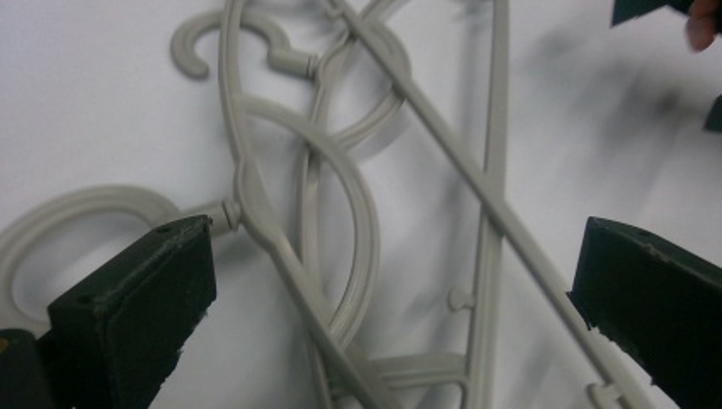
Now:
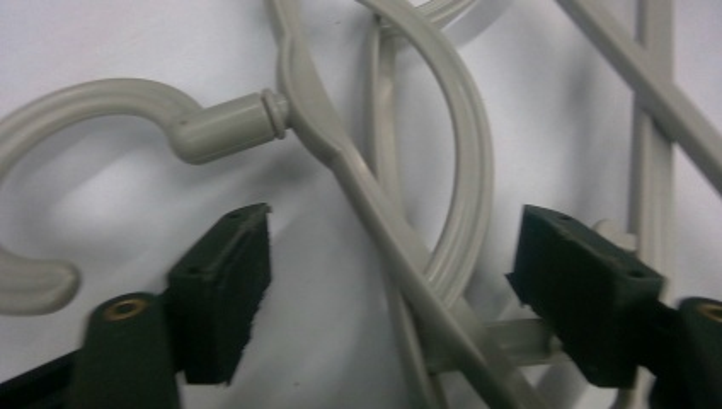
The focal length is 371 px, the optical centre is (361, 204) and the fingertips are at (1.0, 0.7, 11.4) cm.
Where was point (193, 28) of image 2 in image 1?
[169, 139]
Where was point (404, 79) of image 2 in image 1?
[326, 182]
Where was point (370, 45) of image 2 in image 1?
[302, 159]
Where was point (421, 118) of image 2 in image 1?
[337, 212]
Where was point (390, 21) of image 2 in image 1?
[314, 146]
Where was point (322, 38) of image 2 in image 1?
[268, 149]
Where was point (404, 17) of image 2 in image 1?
[323, 144]
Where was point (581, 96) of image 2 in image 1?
[455, 198]
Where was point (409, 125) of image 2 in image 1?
[328, 217]
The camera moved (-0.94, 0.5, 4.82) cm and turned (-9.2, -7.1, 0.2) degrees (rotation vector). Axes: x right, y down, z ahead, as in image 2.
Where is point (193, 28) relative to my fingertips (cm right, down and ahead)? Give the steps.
In image 1: (169, 139)
Lens distortion: small
Without the rotation = (169, 139) rotated by (9.2, 7.1, -0.2) degrees = (217, 81)
Shift in y = 81 − 28 = 53 px
Pixels from centre = 81 − 204 = -123 px
Depth = (focal length × move down − pixels from centre × move ahead) ÷ shift = (371 × 0.5 − (-123) × 4.82) ÷ 53 = (185.5 − (-592.86)) ÷ 53 = 778.36 ÷ 53 = 14.7 cm
Right of the camera = (x − centre x) × depth ÷ focal length = (193 − 361) × 14.7 ÷ 371 = -6.7 cm
Down from the camera = (y − centre y) × depth ÷ focal length = (28 − 204) × 14.7 ÷ 371 = -7.0 cm
Offset = (right, down, depth) − fingertips = (-6.7, -7.0, 14.7) − (1.0, 0.7, 11.4) = (-7.7, -7.7, 3.3) cm
Between the fingers? no
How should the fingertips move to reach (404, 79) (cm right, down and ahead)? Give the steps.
In image 1: (326, 182)
Lens distortion: small
Without the rotation = (326, 182) rotated by (9.2, 7.1, -0.2) degrees = (372, 121)
Shift in y = 121 − 79 = 42 px
Pixels from centre = 121 − 204 = -83 px
Depth = (focal length × move down − pixels from centre × move ahead) ÷ shift = (371 × 0.5 − (-83) × 4.82) ÷ 42 = (185.5 − (-400.06)) ÷ 42 = 585.56 ÷ 42 = 13.9 cm
Right of the camera = (x − centre x) × depth ÷ focal length = (404 − 361) × 13.9 ÷ 371 = 1.6 cm
Down from the camera = (y − centre y) × depth ÷ focal length = (79 − 204) × 13.9 ÷ 371 = -4.7 cm
Offset = (right, down, depth) − fingertips = (1.6, -4.7, 13.9) − (1.0, 0.7, 11.4) = (0.6, -5.4, 2.5) cm
Between the fingers? no
